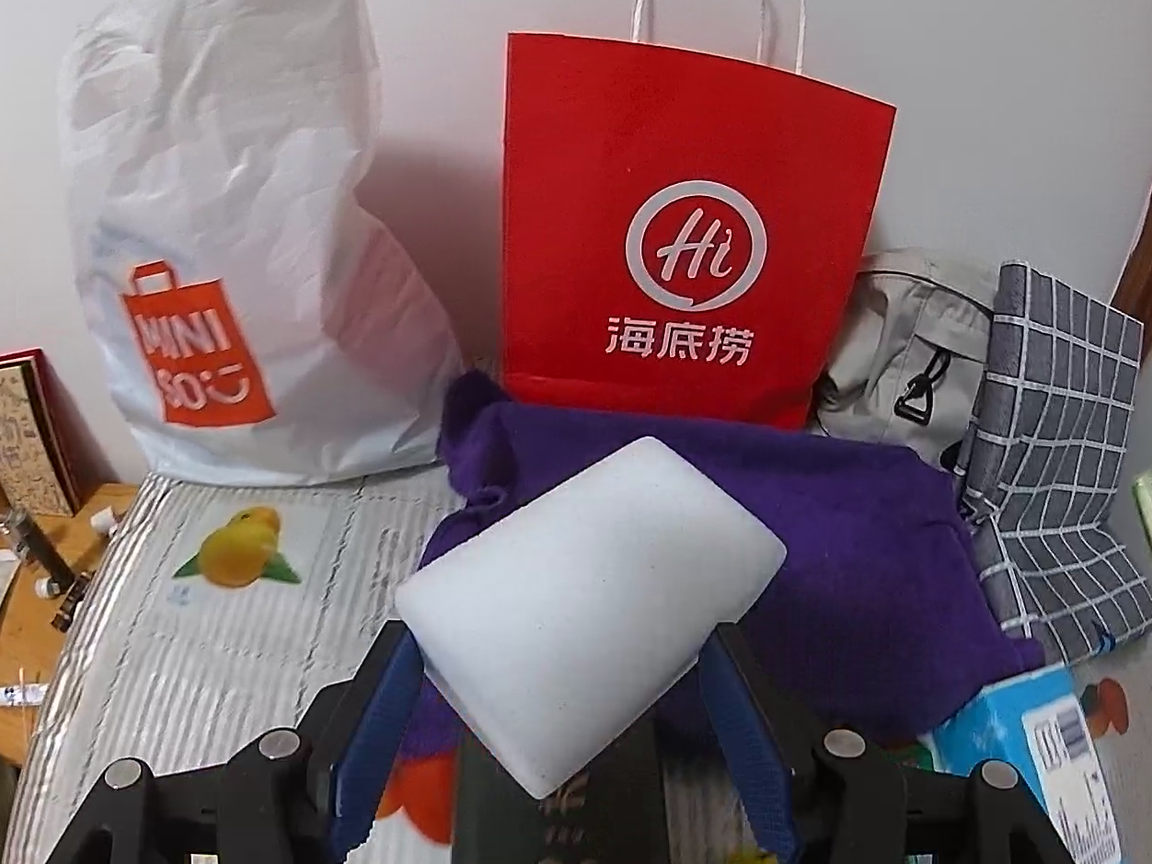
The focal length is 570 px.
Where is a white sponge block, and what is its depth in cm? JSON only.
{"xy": [561, 619], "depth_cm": 10.2}
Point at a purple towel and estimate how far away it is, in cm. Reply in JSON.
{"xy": [873, 619], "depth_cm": 31.2}
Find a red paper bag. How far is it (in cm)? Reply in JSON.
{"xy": [689, 203], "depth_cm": 28.5}
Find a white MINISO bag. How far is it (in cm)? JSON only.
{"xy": [270, 337], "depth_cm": 24.4}
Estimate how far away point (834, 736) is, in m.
0.072
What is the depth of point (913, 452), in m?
0.378
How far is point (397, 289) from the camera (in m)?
0.300
